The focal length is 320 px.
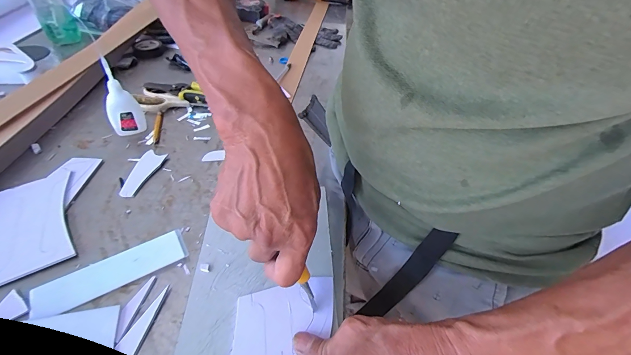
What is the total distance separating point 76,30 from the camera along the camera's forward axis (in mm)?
692

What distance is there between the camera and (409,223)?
333 mm

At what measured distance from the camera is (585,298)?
7.34 inches

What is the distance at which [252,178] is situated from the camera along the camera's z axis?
22.7 centimetres

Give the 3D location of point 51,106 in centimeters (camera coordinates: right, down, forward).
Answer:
(-39.5, -10.7, 47.8)

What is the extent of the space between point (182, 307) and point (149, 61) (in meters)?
0.544

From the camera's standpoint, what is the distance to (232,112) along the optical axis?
0.221 meters

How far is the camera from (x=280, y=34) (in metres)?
0.759

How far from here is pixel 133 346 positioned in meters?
0.266

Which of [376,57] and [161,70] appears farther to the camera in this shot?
[161,70]

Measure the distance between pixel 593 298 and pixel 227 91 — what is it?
0.261m

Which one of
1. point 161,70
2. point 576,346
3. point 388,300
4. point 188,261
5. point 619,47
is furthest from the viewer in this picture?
point 161,70

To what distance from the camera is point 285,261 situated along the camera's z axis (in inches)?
9.97

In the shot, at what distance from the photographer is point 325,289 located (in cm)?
30.8

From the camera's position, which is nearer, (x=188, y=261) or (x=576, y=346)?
(x=576, y=346)

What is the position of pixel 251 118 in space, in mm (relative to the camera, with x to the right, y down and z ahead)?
(-45, -41, 221)

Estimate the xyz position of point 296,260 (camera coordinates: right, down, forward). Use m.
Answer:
(-0.015, 0.065, 0.250)

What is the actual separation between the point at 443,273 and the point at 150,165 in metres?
0.382

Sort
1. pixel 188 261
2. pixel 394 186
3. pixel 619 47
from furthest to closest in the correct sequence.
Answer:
1. pixel 188 261
2. pixel 394 186
3. pixel 619 47

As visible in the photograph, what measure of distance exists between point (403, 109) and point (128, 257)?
301 mm

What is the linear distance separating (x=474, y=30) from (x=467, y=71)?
3.1 centimetres

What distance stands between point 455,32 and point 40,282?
0.409 meters
